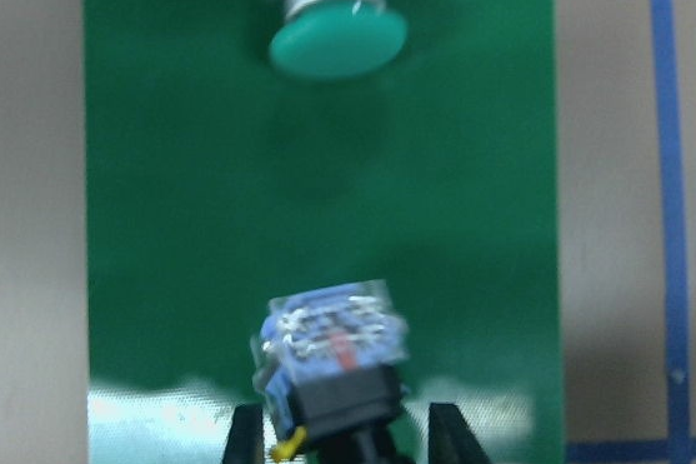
relative position of the blue packet @ (333,347) wrt fingertips in gripper coords
Use m. Number only. Count right and down and forward as positive.
[-0.004, -0.028, -0.006]
